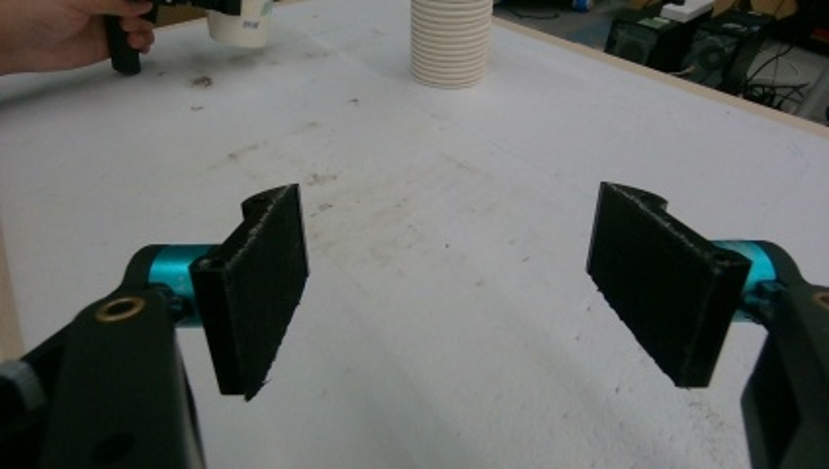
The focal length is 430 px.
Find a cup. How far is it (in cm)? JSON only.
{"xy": [243, 30], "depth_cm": 39.7}
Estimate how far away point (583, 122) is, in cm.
34.7
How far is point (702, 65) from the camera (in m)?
1.444
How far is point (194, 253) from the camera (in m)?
0.084
